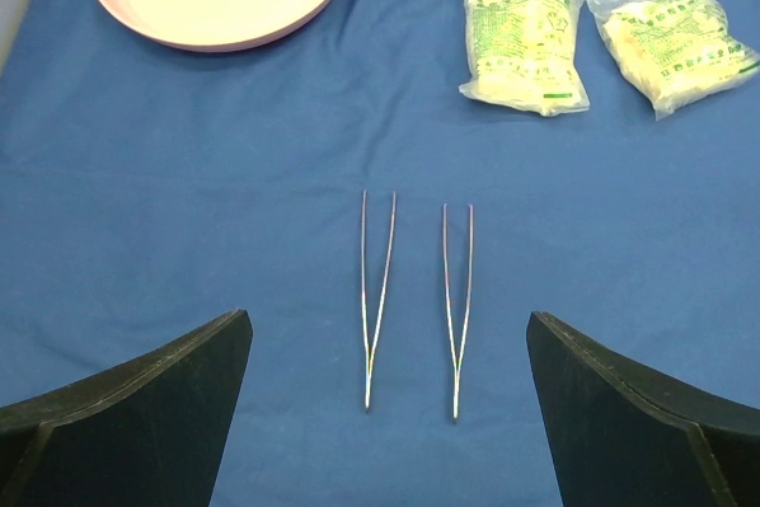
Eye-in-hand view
How far do the fingertips need to slide left or right to match up with the tweezers seen at 370,346?
Answer:
Left 1.6 centimetres
How far do the fingertips need to slide left or right to match up with the cloth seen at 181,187?
Answer:
Left 14.5 centimetres
How far do the fingertips need to slide left or right to match up with the round pink dish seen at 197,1?
Answer:
Left 15.7 centimetres
